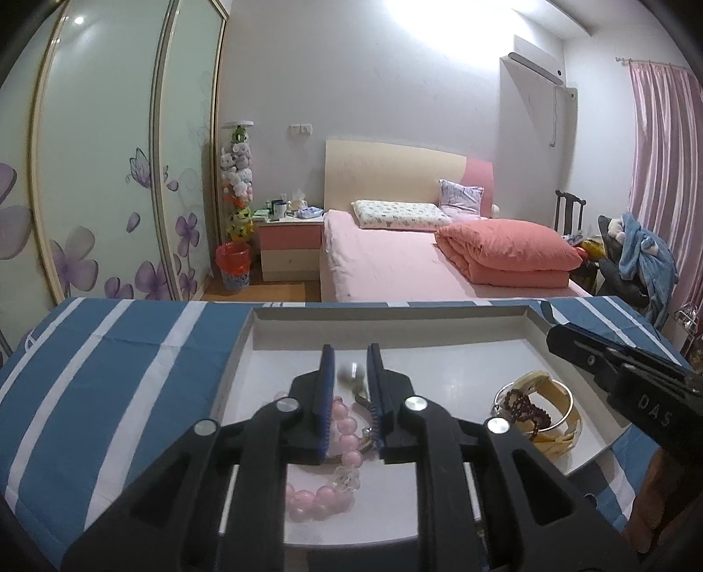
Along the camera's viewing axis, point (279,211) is 178.6 cm out.
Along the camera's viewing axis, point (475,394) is 20.4 cm out.
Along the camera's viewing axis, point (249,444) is 5.8 cm out.
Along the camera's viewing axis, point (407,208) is 183.5 cm out.
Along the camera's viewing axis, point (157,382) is 18.7 cm out.
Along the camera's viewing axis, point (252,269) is 196.1 cm out.
